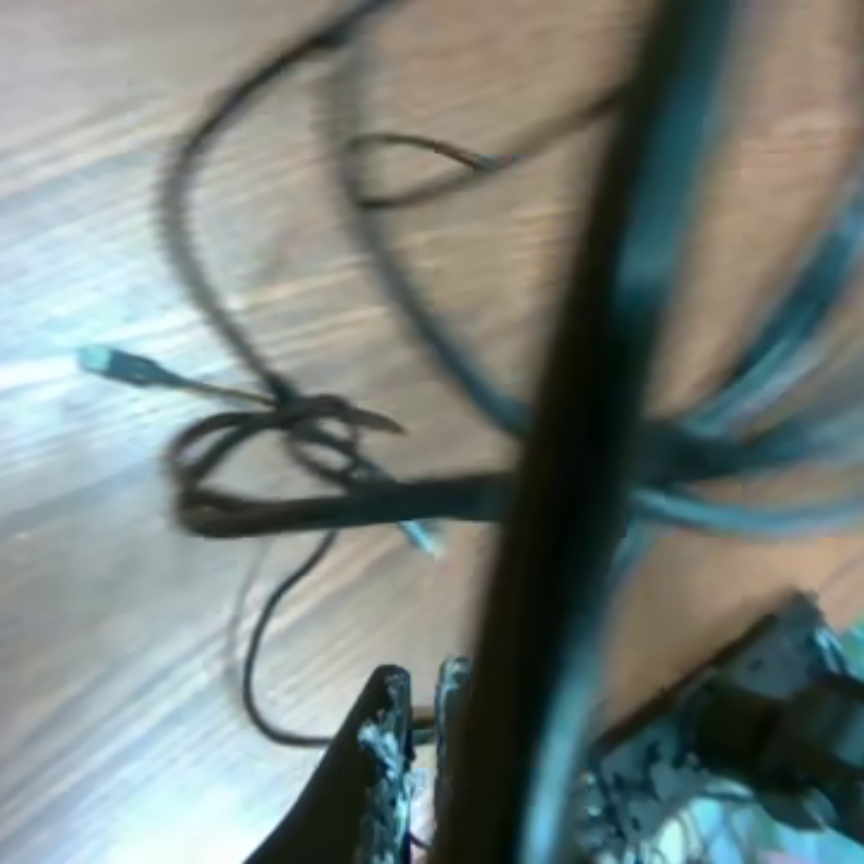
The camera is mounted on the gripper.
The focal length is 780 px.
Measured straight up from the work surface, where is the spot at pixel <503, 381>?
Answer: about 0.0 centimetres
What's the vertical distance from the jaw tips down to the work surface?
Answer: about 36.2 centimetres
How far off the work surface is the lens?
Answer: about 45.0 centimetres
